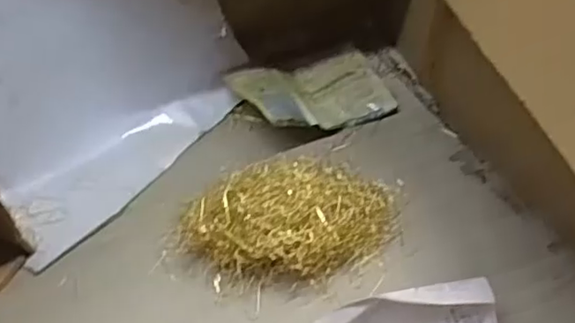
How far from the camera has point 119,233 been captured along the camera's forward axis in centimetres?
65.9

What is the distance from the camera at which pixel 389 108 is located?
77.3 centimetres

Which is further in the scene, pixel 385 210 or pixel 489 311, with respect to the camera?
pixel 385 210

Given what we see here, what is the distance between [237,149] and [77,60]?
21.2 centimetres

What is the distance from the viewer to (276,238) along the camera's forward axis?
23.15 inches

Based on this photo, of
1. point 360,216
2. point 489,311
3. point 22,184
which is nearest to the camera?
point 489,311

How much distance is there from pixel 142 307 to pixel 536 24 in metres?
0.452

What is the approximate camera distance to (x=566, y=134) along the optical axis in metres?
0.479

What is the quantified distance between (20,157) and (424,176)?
0.468 m

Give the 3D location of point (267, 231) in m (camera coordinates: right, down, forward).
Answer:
(-0.019, 0.067, 0.588)

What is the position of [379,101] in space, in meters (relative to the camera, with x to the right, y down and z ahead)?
(0.117, -0.076, 0.778)

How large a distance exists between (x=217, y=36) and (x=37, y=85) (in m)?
0.221

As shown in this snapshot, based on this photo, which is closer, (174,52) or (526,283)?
(526,283)

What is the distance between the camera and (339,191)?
0.638m

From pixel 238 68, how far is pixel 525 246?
39.8 cm

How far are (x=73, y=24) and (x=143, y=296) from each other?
0.312 metres

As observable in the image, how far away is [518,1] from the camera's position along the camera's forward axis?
539 mm

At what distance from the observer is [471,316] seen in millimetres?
568

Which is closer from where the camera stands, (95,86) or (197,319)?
(197,319)

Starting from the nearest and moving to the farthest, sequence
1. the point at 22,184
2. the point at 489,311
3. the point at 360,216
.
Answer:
the point at 489,311, the point at 360,216, the point at 22,184

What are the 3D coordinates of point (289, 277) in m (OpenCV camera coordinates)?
(0.002, 0.113, 0.596)

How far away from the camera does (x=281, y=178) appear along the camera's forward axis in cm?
63.3

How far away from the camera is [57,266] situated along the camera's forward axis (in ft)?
2.082
